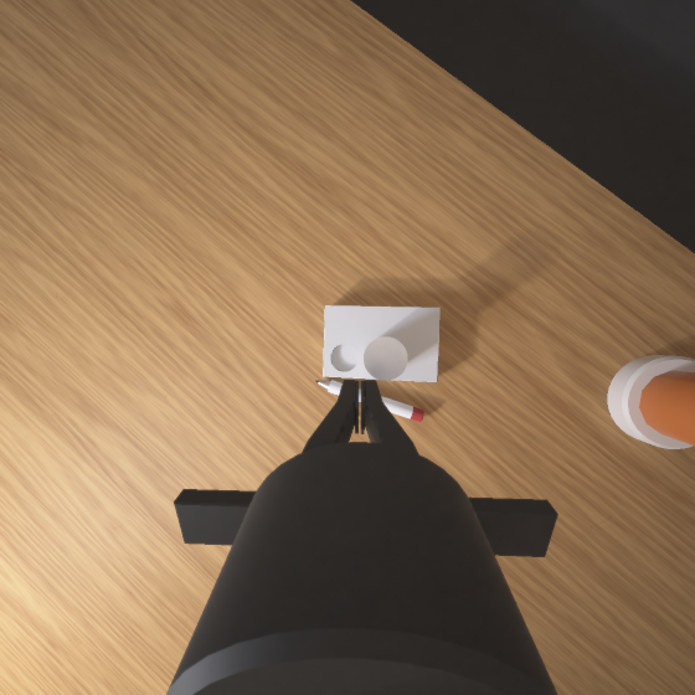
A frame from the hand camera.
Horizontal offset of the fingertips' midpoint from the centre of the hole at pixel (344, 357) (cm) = 2.8
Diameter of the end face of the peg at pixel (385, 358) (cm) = 3.8
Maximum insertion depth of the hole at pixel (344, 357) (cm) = 0.6
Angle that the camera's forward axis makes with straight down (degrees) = 7
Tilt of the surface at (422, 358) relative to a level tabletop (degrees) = 0
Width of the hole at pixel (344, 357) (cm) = 3.0
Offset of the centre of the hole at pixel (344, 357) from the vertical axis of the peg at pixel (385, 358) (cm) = 4.2
